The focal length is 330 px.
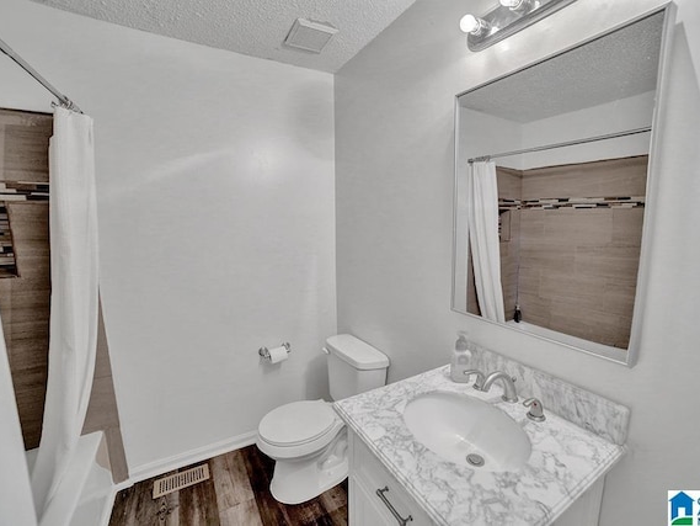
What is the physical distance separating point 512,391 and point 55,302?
1.71 metres

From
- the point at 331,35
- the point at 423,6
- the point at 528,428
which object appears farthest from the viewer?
the point at 331,35

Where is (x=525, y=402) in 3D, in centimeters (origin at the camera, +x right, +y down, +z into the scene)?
(54, 42, 97)

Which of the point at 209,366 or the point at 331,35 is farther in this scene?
the point at 209,366

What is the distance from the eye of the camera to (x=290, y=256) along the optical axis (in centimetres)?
214

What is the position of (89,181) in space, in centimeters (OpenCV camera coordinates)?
(-112, -35, 147)

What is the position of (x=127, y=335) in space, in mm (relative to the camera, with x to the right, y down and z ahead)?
(-1174, 385, 1791)

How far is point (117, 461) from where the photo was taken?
184 cm

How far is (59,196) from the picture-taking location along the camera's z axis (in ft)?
4.28

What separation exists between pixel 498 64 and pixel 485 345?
1.01 metres

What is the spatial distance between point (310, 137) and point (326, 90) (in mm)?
328

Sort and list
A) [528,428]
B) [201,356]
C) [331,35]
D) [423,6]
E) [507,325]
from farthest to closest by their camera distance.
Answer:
[201,356] → [331,35] → [423,6] → [507,325] → [528,428]

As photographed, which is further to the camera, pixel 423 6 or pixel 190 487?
pixel 190 487

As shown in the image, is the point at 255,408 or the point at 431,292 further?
the point at 255,408

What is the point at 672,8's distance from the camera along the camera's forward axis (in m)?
0.69

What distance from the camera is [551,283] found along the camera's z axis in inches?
39.5

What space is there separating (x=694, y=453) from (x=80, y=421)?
2010 millimetres

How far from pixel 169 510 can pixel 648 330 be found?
217 centimetres

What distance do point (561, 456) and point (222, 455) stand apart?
6.44ft

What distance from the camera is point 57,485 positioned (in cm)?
129

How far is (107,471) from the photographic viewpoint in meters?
1.76

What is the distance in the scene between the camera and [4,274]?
147 cm

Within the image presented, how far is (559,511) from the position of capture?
67 cm
